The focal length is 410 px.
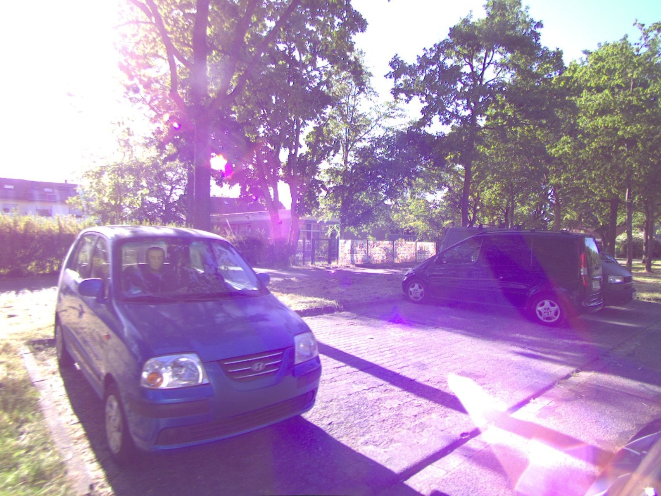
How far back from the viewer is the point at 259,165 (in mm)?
21941

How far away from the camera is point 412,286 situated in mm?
10194

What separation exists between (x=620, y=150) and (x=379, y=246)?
1278cm

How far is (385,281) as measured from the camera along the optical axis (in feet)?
44.9

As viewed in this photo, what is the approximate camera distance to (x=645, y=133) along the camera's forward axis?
15749 millimetres

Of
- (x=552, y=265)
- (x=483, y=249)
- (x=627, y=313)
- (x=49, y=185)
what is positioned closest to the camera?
(x=552, y=265)

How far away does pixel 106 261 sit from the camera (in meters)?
3.76

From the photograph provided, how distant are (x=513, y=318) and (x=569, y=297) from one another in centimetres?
107

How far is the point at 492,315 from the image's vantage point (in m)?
8.73

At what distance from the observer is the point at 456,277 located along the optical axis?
31.0ft

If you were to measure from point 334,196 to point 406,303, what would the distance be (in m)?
15.2

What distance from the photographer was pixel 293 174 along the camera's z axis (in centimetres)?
2172

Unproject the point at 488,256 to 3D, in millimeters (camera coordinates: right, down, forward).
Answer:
(3420, 173, 9110)

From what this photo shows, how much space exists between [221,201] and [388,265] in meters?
49.9

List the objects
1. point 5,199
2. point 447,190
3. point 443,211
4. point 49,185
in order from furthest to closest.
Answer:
point 49,185
point 5,199
point 447,190
point 443,211

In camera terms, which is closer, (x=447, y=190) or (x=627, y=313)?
(x=627, y=313)

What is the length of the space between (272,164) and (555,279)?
16.1 meters

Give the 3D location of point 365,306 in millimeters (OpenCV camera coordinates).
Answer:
(772, 1246, 9146)

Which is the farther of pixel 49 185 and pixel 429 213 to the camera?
pixel 49 185

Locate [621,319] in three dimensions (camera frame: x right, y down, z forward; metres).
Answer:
(6.03, 1.42, 8.93)

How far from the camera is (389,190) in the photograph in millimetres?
23038

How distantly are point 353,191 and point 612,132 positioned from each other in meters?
12.6

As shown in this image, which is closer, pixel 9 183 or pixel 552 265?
pixel 552 265
